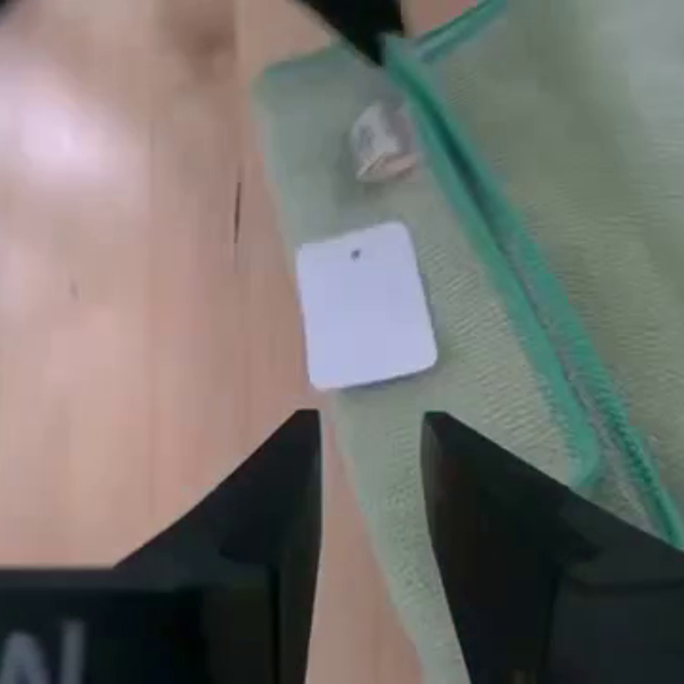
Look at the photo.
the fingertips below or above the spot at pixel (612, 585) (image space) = Above
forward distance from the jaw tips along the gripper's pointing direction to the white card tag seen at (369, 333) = 3.4 inches
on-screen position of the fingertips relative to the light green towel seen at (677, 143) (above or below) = Below
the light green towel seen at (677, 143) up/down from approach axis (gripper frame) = Up by 1.9 inches
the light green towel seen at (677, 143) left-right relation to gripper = Right
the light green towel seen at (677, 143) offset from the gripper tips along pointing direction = 3.1 inches
